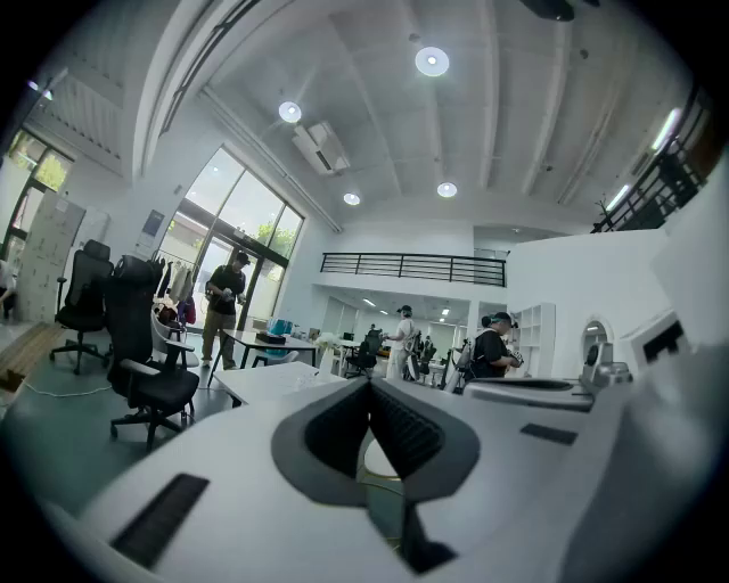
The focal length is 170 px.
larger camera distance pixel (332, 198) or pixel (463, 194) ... pixel (332, 198)
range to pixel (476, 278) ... 4.34 m
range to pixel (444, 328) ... 7.35 m
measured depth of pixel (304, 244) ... 5.54 m
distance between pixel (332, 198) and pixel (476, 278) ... 5.68 m
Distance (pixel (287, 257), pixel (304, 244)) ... 0.74 m
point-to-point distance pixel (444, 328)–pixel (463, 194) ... 5.55 m
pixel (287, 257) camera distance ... 5.32 m
